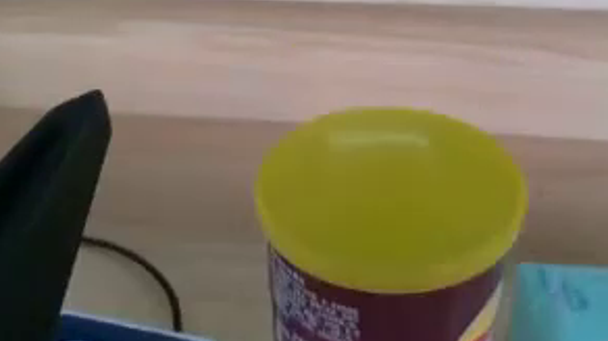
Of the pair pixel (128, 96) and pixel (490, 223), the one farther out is pixel (128, 96).
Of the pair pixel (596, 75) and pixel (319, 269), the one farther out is pixel (596, 75).
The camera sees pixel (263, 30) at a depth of 52.8 centimeters.
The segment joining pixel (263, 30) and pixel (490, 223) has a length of 39.8 centimeters.
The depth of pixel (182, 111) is 57.8 centimeters.
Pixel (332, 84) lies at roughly 54.5 centimeters from the camera.
